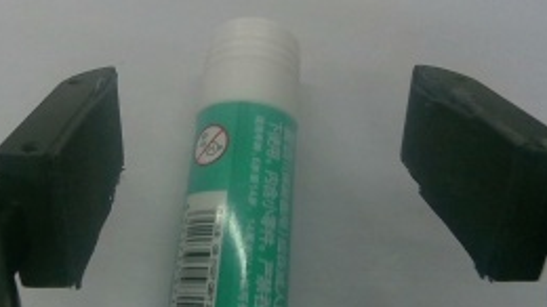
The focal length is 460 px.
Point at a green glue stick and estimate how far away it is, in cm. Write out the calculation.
Position in the image: (238, 196)
Edge pixels: (187, 184), (290, 191)
Apparent size = sqrt((290 - 187)**2 + (191 - 184)**2) = 103 px
Physical size ~ 2.3 cm
Depth = focal length * physical size / apparent size = 460 * 2.3 / 103 = 10.3 cm
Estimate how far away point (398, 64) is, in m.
0.14
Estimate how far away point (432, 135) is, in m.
0.09
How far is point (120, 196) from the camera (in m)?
0.12
